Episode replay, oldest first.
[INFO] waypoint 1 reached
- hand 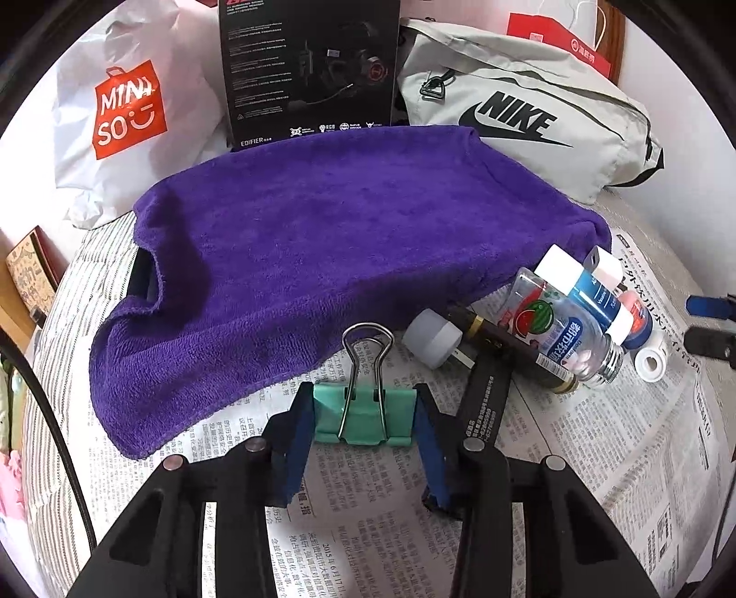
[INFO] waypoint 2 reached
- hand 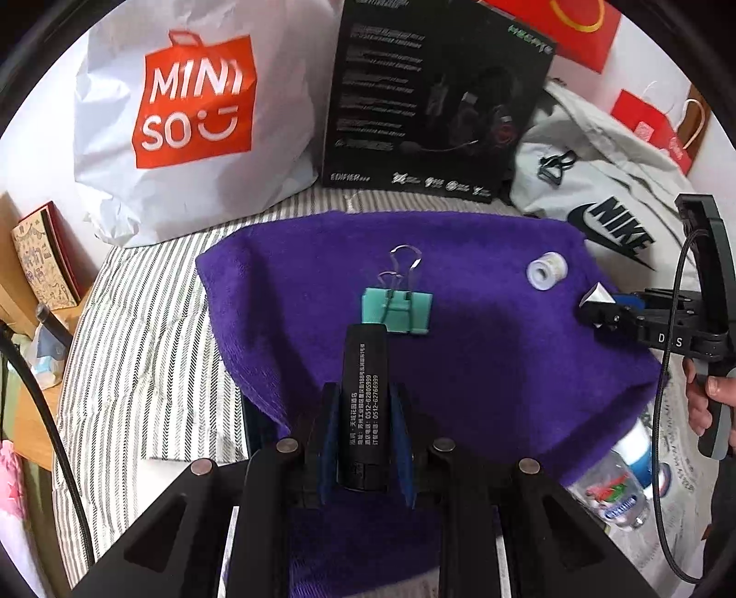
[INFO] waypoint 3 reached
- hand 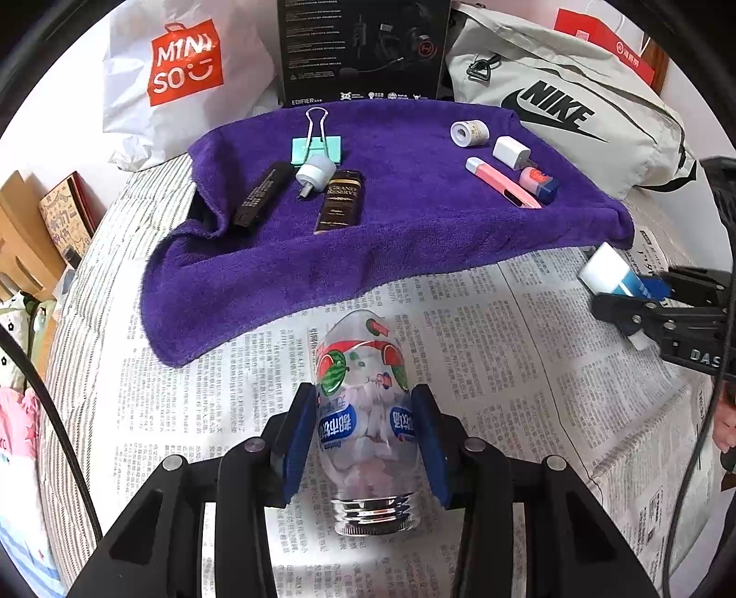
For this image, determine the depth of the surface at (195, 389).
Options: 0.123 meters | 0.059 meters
0.123 meters
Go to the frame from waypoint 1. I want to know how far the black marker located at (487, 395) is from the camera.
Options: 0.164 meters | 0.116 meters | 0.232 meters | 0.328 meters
0.116 meters
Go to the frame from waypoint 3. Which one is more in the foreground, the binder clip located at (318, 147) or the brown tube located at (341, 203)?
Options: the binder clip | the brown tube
the brown tube
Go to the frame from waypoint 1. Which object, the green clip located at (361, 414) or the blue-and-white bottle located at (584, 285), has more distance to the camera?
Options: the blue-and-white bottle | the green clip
the blue-and-white bottle
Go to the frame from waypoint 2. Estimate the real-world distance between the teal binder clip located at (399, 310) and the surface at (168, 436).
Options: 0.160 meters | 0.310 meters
0.160 meters
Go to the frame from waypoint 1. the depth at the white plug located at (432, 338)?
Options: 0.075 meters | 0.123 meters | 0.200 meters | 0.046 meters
0.123 meters
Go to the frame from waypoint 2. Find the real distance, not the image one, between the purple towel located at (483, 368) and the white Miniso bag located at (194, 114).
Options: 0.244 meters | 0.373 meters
0.244 meters
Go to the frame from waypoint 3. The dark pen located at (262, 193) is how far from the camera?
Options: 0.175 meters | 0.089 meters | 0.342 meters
0.175 meters
